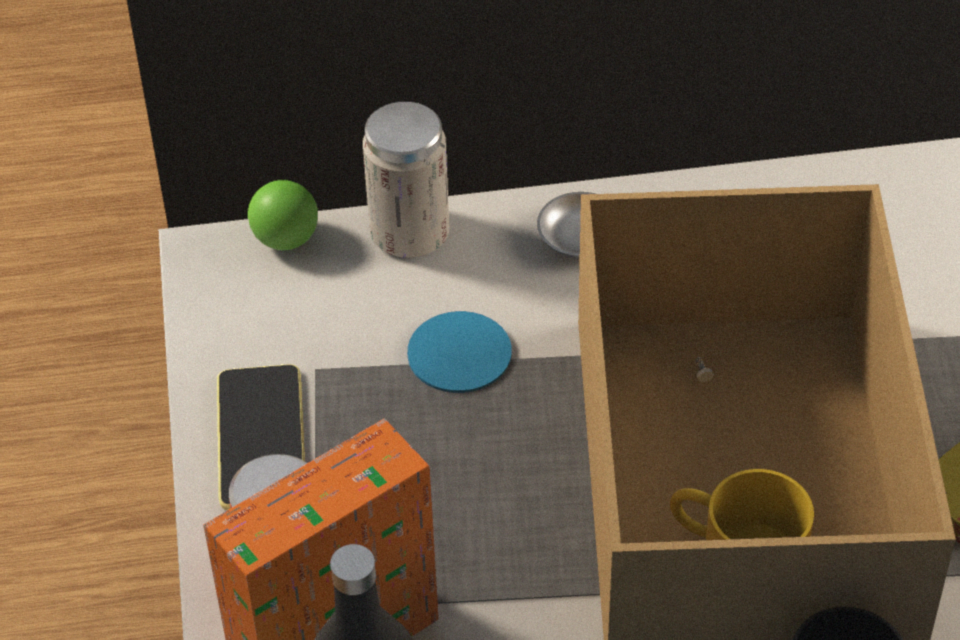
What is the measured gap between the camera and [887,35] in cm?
237.2

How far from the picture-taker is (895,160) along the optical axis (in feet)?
7.049

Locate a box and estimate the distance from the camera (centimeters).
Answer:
(314,521), 160.7 centimeters

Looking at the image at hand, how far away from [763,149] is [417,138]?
629 mm

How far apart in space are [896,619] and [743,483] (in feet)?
0.572

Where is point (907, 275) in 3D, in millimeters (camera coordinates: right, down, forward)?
(404, -42, 2046)

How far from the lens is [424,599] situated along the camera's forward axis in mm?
1760

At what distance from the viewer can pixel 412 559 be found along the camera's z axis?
1.709 meters

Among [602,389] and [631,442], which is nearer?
[602,389]

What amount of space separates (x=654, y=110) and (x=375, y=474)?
89.0 cm

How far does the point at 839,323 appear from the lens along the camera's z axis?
2.004 m

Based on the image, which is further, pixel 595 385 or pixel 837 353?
pixel 837 353

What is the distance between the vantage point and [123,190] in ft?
10.068

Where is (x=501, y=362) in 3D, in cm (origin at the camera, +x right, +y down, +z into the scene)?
(2.0, 3.9, 197.6)

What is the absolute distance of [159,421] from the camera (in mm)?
2788

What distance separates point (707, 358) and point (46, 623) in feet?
3.286

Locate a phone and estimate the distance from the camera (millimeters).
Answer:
[257, 418], 1935 millimeters

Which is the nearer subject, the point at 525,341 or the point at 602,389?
the point at 602,389

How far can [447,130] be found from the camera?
238.5 centimetres
